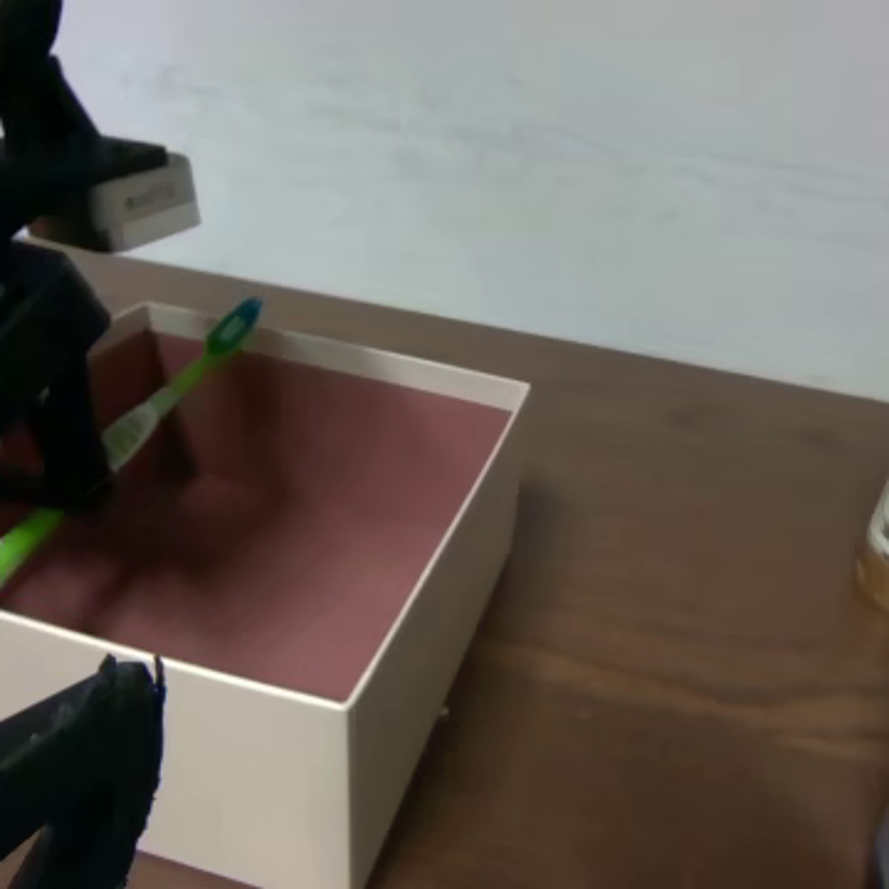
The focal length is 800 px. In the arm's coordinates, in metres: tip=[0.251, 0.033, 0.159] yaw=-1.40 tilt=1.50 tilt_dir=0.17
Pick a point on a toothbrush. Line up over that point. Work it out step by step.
Toothbrush: pixel (45, 519)
Going straight down, the gripper lands: below the image
Error right in the image: about -0.170 m
Error up in the image: about 0.161 m
Image right, in the arm's axes = (cos(yaw), sin(yaw)) = (cos(-1.40), sin(-1.40)) = (0.170, -0.985)
Image up, in the arm's axes = (-sin(yaw), cos(yaw)) = (0.985, 0.170)
Move = error right * image right + error up * image up = -0.170 * (0.170, -0.985) + 0.161 * (0.985, 0.170) = (0.130, 0.195) m
Goal = tip + move = (0.251, 0.033) + (0.130, 0.195) = (0.381, 0.228) m
Distance to move = sqrt(0.130^2 + 0.195^2) = 0.234 m
Already lined up (within 0.02 m)? 0.234 >= 0.02, so no
